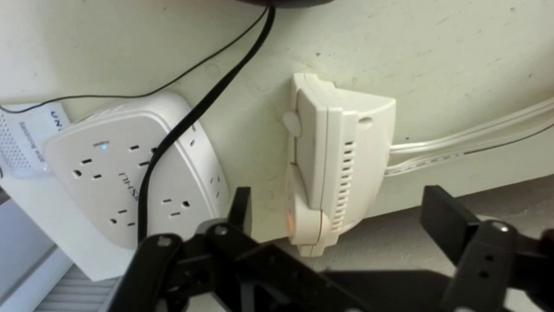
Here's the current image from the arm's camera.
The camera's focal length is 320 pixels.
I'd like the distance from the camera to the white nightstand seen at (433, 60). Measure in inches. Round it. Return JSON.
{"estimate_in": 8}

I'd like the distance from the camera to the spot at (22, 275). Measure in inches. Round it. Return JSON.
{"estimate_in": 43}

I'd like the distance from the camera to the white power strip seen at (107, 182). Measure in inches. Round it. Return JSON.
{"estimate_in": 9}

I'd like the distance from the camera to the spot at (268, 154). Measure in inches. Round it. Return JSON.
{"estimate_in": 10}

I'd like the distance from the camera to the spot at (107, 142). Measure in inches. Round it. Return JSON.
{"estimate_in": 8}

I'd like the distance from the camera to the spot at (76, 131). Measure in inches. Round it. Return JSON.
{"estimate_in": 8}

